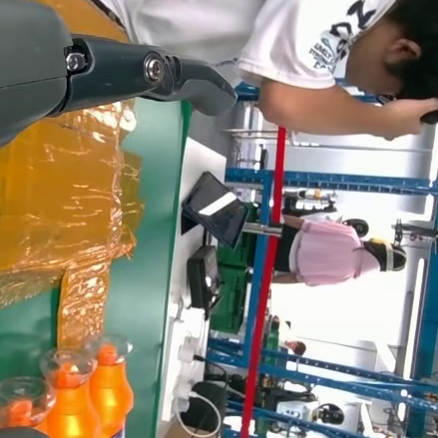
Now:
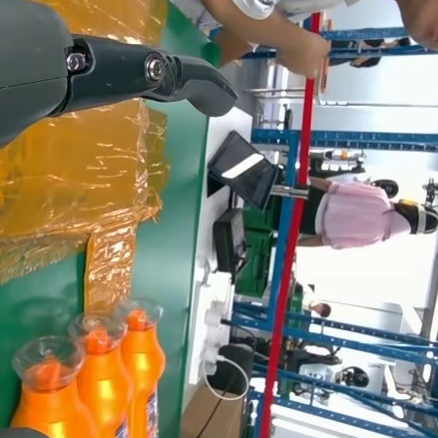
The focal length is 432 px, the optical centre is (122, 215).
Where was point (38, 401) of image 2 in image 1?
hidden
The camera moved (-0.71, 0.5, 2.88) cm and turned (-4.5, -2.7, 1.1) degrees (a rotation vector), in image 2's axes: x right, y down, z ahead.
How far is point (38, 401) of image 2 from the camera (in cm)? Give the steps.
In image 1: hidden, so can't triangulate
Estimated depth ≈ 37.4 cm
